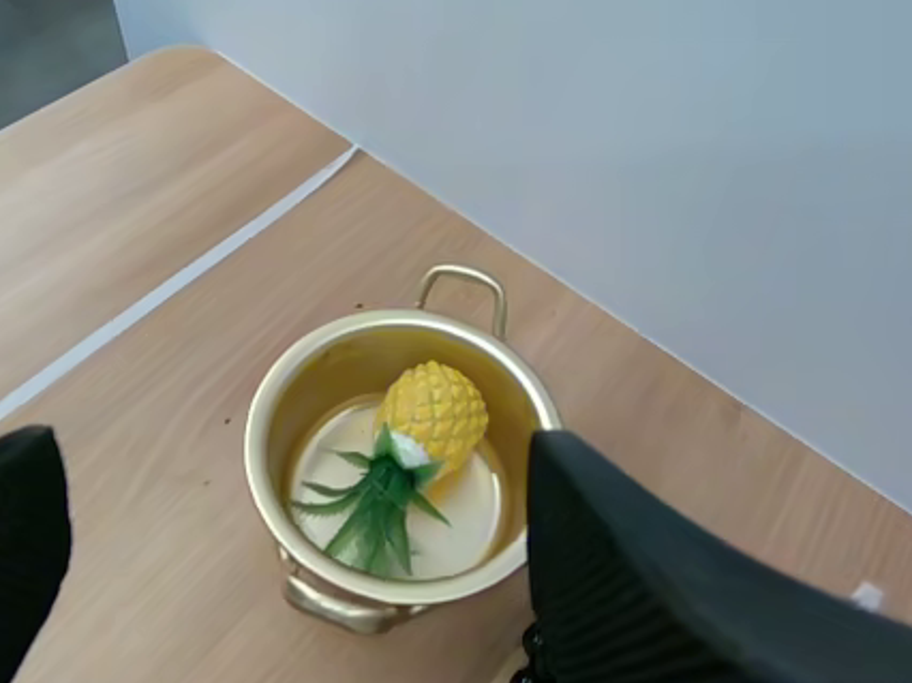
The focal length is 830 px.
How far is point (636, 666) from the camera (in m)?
0.076
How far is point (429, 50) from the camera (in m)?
0.552
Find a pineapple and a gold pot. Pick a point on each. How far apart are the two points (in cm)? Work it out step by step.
Pineapple: at (431, 416), depth ≈ 45.0 cm
Gold pot: at (354, 356), depth ≈ 48.5 cm
Difference across the image ≈ 5.1 cm
Depth difference = 48.5 - 45.0 = 3.5 cm
Straight-line distance = sqrt(difference across the image^2 + depth difference^2) = sqrt(5.1^2 + 3.5^2) = 6.2 cm
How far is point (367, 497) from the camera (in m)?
0.438
